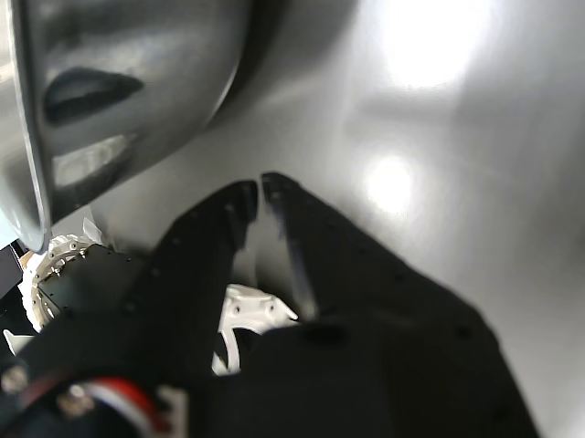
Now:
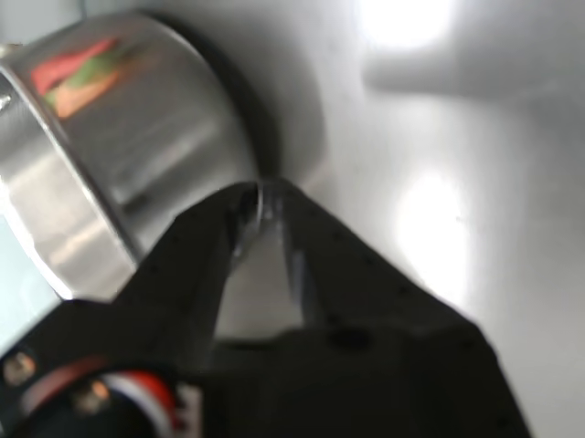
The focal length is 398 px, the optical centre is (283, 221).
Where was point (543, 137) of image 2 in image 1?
out of view
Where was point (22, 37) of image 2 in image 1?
out of view
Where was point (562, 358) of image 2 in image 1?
[535, 393]
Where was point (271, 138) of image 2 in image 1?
[277, 0]
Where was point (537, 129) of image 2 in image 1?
out of view
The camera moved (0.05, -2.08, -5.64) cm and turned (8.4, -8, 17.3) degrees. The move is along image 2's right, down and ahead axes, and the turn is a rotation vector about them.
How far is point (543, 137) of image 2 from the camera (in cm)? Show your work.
Same point in image 1: out of view, so can't triangulate
Depth by eye ≈ 12.1 cm
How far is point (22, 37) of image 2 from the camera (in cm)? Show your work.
Same point in image 1: out of view, so can't triangulate
Depth by eye ≈ 28.0 cm
